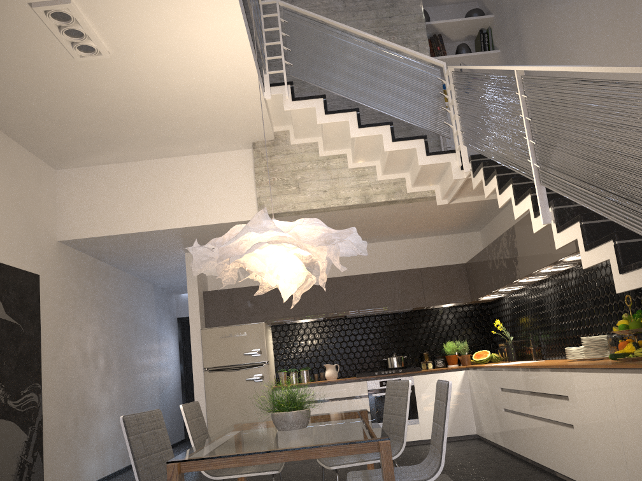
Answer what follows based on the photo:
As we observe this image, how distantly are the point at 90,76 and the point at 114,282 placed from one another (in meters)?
3.78

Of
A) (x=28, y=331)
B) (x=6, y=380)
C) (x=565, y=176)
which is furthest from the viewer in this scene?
(x=28, y=331)

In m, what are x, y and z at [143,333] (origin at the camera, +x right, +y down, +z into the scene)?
(-2.74, 1.43, 8.64)

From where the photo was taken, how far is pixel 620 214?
2489mm

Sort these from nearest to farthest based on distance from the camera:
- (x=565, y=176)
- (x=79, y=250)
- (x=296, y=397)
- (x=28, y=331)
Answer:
(x=565, y=176) → (x=296, y=397) → (x=28, y=331) → (x=79, y=250)

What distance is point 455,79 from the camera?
499 centimetres

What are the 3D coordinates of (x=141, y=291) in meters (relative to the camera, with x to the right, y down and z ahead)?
(-2.81, 0.80, 8.79)

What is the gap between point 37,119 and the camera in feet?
17.1

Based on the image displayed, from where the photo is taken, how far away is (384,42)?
214 inches

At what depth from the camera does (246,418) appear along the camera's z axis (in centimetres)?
684

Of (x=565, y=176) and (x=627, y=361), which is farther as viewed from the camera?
(x=627, y=361)

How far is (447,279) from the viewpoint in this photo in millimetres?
7533

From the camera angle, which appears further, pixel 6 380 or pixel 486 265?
pixel 486 265

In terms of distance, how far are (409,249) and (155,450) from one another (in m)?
5.51

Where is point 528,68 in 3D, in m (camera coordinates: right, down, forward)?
(1.20, -1.00, 3.33)

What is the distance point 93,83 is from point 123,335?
163 inches

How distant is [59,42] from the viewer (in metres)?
4.14

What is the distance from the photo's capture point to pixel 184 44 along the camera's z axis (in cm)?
432

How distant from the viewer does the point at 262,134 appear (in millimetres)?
6038

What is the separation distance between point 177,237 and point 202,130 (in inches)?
56.0

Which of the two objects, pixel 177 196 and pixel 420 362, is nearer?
pixel 177 196

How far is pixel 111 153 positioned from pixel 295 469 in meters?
3.96

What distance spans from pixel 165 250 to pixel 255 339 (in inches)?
63.2
